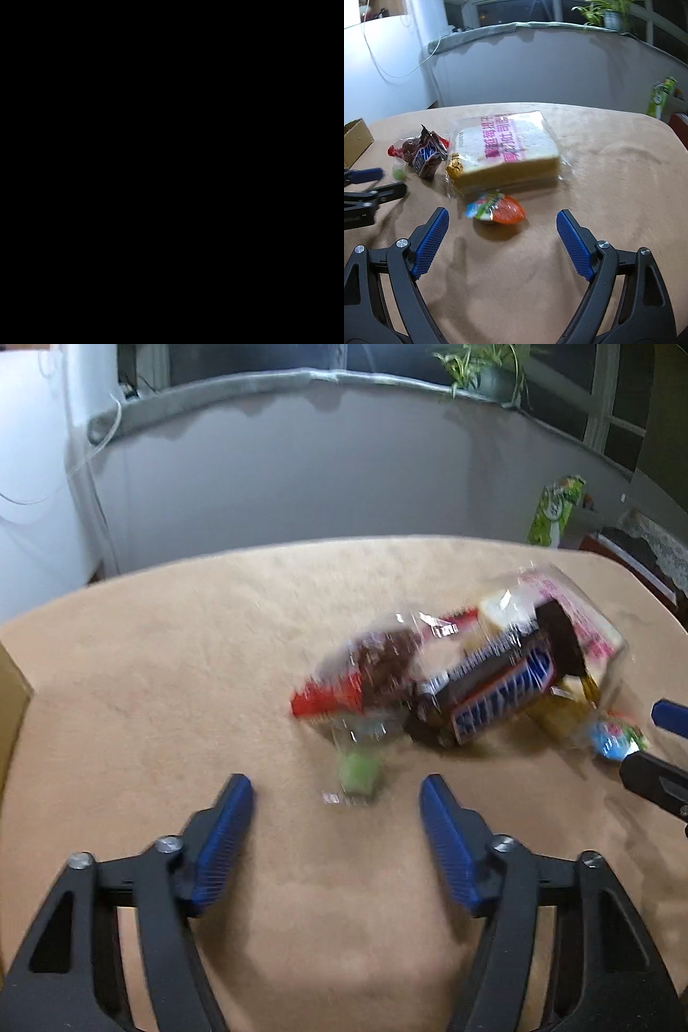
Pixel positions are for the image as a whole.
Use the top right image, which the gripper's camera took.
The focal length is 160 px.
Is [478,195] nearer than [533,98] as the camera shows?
Yes

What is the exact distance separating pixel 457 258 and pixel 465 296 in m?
0.034

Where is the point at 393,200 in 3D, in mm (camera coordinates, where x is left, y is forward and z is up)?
(133, 141, -32)

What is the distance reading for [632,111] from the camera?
61.5 centimetres

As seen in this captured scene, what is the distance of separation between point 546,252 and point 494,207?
0.054m

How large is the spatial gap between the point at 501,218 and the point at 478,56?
0.693m

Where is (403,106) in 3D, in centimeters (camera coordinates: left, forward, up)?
(46.1, 52.1, 27.6)

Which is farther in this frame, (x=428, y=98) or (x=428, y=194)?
(x=428, y=98)

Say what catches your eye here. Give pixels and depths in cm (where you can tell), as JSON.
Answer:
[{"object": "small jelly cup", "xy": [497, 209], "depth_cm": 12.6}, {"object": "tan worktop", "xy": [619, 164], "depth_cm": 16.9}, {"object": "cardboard box", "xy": [345, 144]}]

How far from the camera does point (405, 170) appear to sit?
18.6cm

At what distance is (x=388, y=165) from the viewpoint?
0.199 m

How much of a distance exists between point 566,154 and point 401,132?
0.308 metres

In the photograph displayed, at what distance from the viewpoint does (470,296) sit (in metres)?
0.091

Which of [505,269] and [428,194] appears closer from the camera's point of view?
[505,269]

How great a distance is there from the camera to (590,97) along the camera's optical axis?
0.617m

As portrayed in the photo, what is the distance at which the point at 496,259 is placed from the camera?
11.2 cm

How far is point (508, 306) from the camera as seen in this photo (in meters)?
0.086

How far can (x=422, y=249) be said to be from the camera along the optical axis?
0.065 meters
